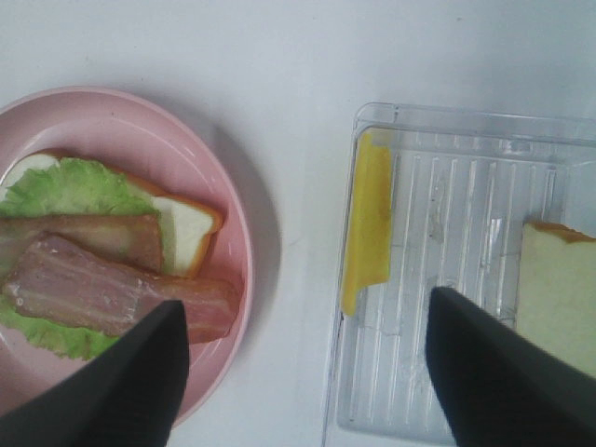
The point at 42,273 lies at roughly 271 mm from the camera.
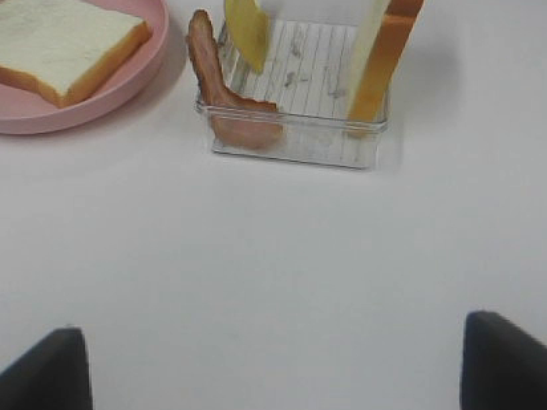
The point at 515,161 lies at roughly 483 mm from the camera.
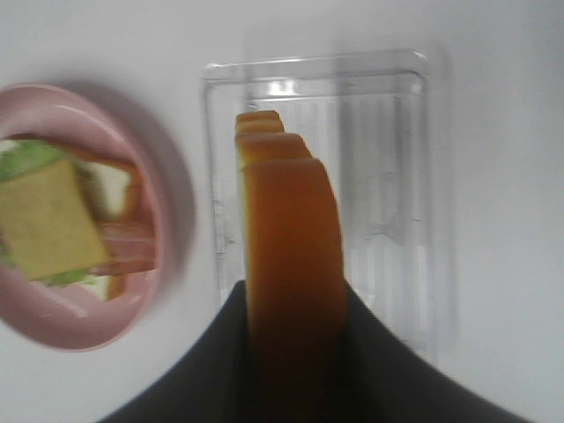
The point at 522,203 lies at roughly 277 mm from the camera.
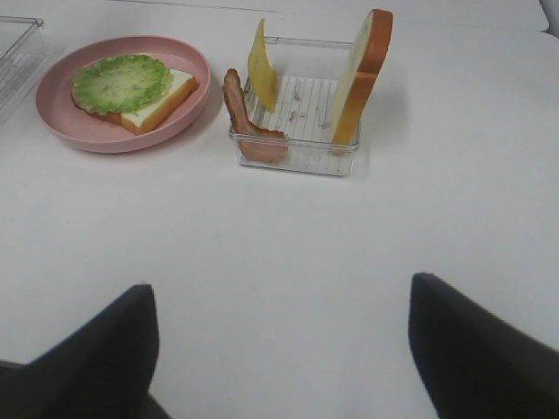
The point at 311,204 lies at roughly 453 mm from the camera.
